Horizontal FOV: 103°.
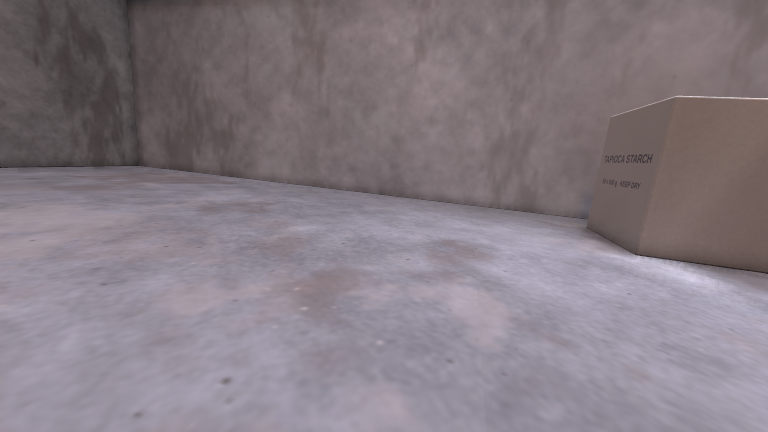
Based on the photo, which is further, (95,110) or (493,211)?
(95,110)

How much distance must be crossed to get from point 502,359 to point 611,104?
95.6cm

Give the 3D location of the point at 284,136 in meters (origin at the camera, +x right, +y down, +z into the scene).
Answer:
(-0.378, -0.302, 1.164)

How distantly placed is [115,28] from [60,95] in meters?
0.35

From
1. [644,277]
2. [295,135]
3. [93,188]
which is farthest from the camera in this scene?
[295,135]

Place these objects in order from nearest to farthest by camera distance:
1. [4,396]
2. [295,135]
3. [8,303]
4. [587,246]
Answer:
[4,396]
[8,303]
[587,246]
[295,135]

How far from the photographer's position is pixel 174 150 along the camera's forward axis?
1.31 m

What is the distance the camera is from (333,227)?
1.902 ft

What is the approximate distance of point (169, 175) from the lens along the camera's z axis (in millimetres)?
1136

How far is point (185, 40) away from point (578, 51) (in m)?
1.40

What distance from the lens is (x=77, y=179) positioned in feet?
2.87

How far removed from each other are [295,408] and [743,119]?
750 millimetres

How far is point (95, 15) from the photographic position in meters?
1.15

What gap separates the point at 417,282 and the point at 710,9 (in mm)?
1092

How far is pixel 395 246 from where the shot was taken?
0.49 m

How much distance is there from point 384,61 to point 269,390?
3.426 feet

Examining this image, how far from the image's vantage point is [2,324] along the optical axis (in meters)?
0.22

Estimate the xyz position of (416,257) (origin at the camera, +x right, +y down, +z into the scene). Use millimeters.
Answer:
(48, 61, 448)

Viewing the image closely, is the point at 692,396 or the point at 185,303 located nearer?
the point at 692,396

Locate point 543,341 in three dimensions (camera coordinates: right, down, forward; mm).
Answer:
(135, 106, 259)

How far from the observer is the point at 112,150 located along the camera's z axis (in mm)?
1265

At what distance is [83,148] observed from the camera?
3.837 feet
